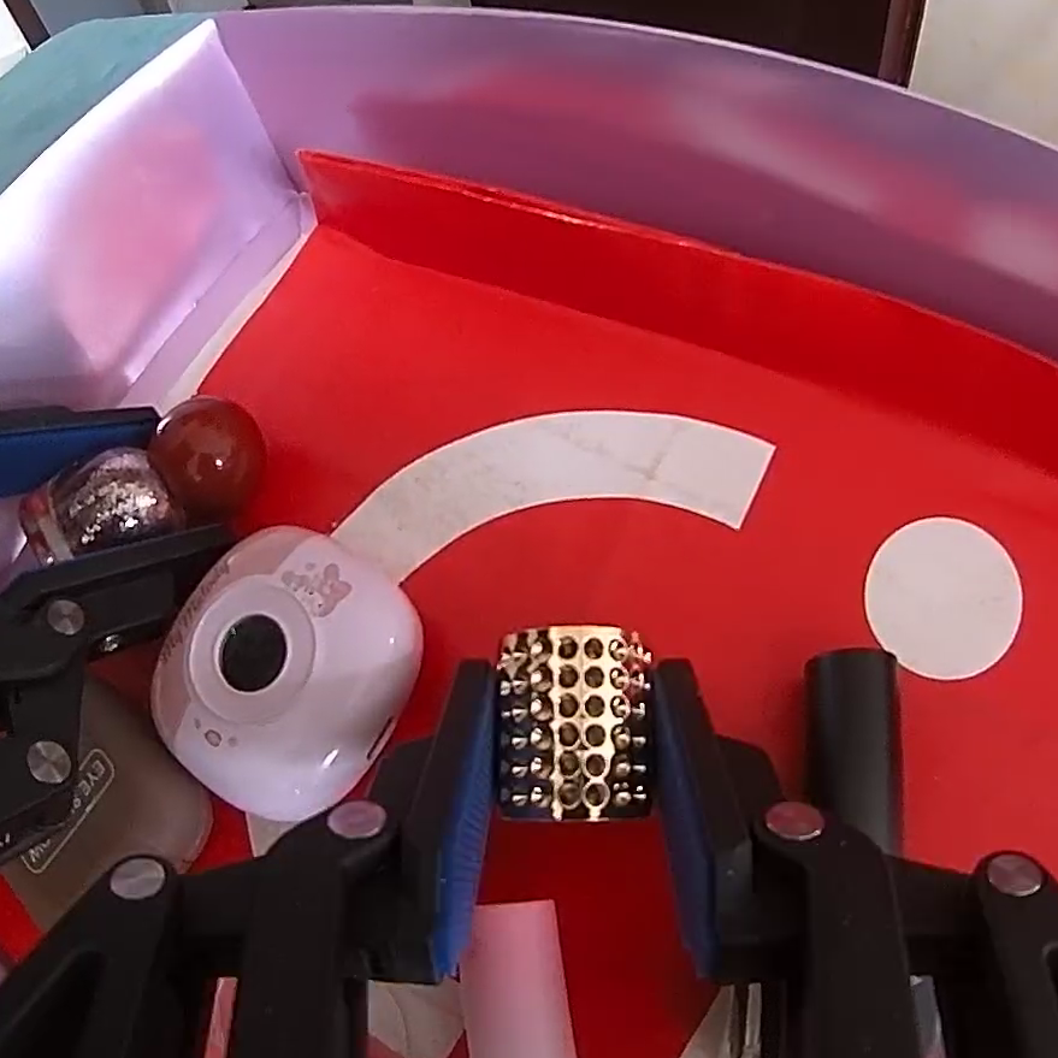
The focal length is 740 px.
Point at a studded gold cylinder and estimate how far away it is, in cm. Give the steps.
Position in the image: (578, 727)
Opposite edges: (575, 626), (575, 820)
Span in pixels = 820 − 626 = 194 px
True span ≈ 2.9 cm
Depth = focal length × true span ÷ span in pixels = 740 × 2.9 ÷ 194 = 11.1 cm
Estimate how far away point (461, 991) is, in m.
0.096
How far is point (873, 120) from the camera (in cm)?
10.0
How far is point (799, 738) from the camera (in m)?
0.117
